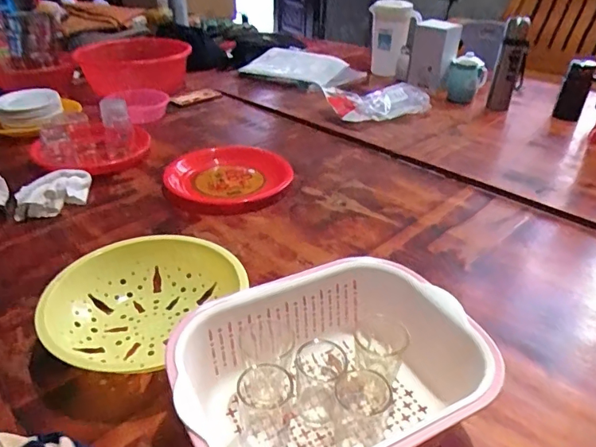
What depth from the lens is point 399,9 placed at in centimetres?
154.9

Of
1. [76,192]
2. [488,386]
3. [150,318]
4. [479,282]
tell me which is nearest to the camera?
[488,386]

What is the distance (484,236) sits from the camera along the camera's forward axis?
0.848 m

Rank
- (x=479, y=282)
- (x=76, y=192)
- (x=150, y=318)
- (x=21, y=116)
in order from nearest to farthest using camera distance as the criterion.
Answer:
(x=150, y=318) < (x=479, y=282) < (x=76, y=192) < (x=21, y=116)

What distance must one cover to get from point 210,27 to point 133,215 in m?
1.835

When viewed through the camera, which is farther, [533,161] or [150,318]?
[533,161]

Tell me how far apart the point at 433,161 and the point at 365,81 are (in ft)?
2.197

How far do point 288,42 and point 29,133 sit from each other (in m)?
1.000

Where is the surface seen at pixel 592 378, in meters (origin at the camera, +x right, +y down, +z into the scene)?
(0.364, 0.192, 0.583)

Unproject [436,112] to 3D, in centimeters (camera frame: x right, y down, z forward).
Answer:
(41.4, -33.2, 140.9)

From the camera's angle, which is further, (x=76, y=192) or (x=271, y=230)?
(x=76, y=192)

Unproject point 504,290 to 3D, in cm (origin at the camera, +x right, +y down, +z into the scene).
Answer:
(31.9, 10.4, 73.0)

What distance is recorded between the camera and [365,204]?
93.8cm

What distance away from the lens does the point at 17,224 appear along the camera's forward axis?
0.857 meters

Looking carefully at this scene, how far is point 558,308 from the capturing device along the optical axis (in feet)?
2.315

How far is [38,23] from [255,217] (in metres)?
1.234

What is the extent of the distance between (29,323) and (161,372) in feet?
0.734

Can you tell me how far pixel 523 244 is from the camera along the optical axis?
826mm

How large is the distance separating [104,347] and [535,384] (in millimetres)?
538

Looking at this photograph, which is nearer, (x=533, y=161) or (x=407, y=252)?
(x=407, y=252)

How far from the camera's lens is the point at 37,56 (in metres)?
1.446

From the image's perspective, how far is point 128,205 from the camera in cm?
93.2

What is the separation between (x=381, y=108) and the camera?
50.24 inches
